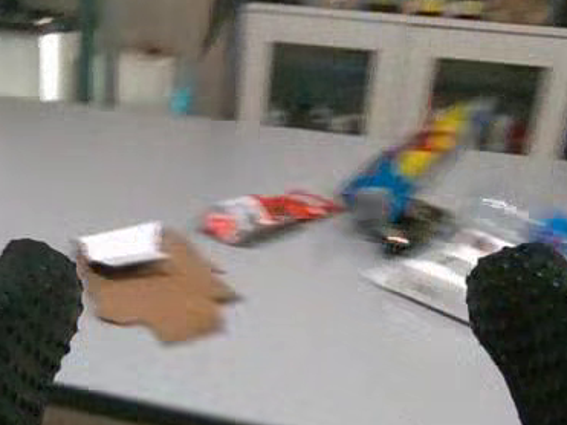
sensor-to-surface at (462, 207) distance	63cm
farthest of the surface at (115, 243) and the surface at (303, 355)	the surface at (115, 243)
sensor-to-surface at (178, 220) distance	51cm
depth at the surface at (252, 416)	29cm
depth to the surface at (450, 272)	41cm
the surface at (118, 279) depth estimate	39cm
